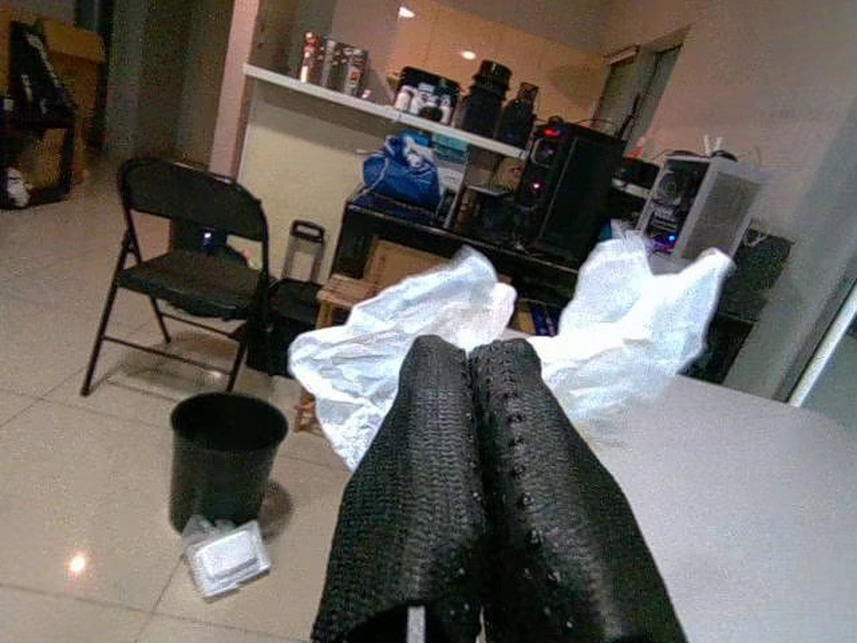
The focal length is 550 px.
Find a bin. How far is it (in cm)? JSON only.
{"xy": [228, 488], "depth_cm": 106.5}
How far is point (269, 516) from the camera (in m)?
1.24
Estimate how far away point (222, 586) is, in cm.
102.0
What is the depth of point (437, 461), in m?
0.06
